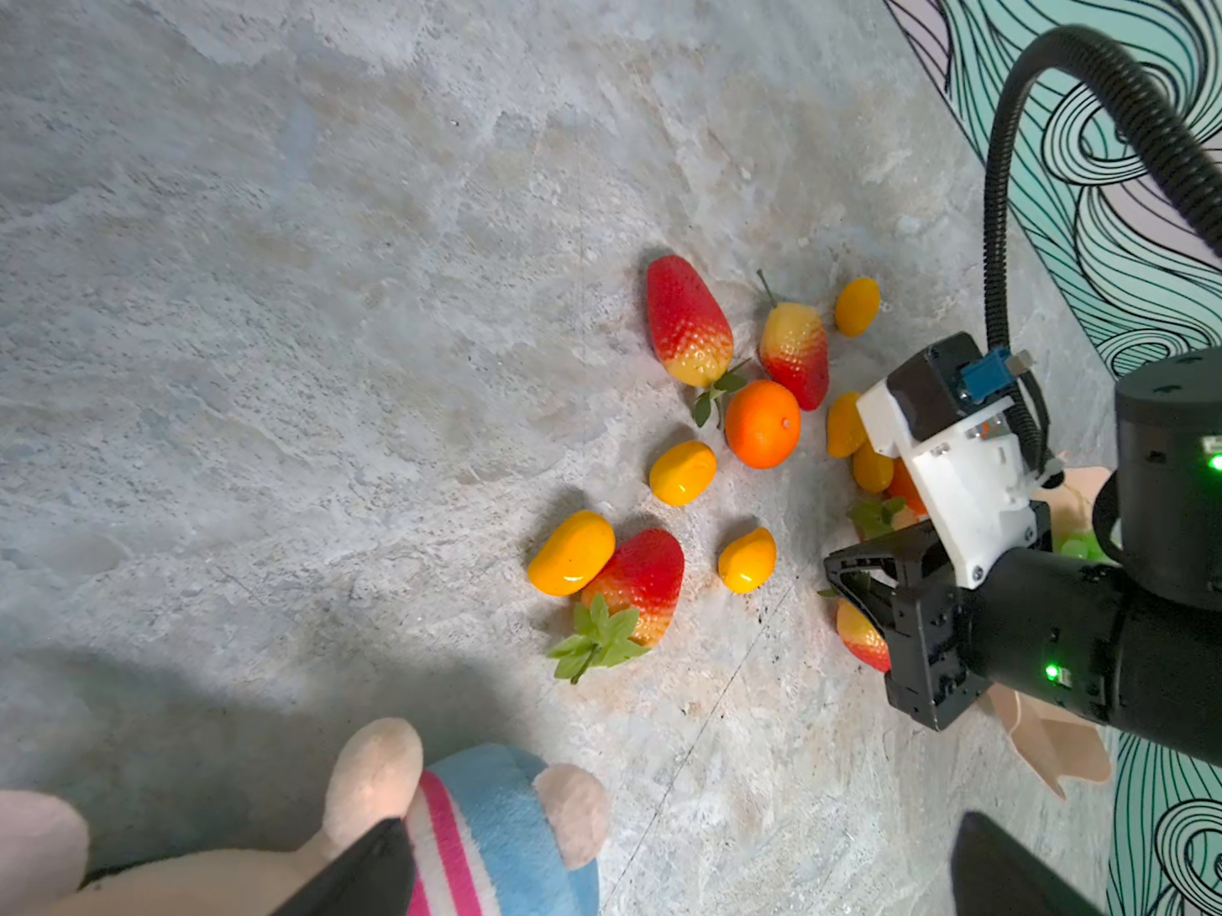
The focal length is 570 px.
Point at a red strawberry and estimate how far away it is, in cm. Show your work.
Location: (693, 341)
Opposite edges: (652, 263), (715, 380)
Apparent span = sqrt((715 - 652)^2 + (380 - 263)^2) = 133 px
Real span: about 6.0 cm
Depth = focal length * real span / apparent span = 570 * 6.0 / 133 = 25.7 cm
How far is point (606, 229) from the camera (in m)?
0.268
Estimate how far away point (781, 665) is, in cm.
33.1
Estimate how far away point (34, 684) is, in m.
0.156
